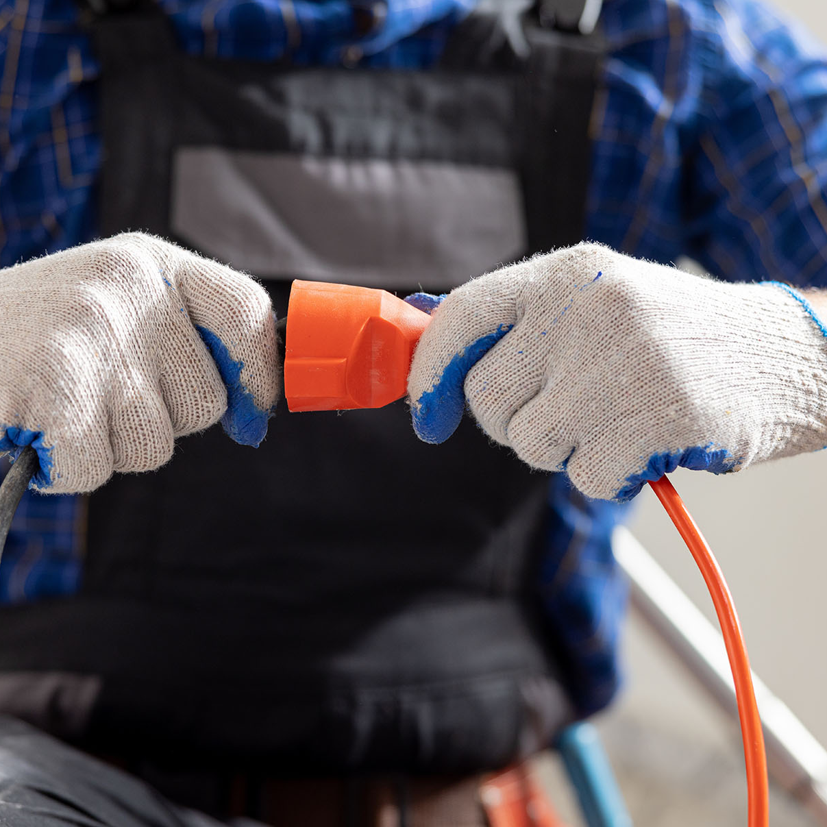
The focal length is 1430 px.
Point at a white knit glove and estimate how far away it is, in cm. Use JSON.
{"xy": [66, 360], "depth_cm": 50.9}
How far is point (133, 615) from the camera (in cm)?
70.6
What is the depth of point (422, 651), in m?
0.719
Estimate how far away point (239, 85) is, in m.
0.716
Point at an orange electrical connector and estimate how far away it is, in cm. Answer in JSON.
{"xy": [347, 346], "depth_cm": 51.3}
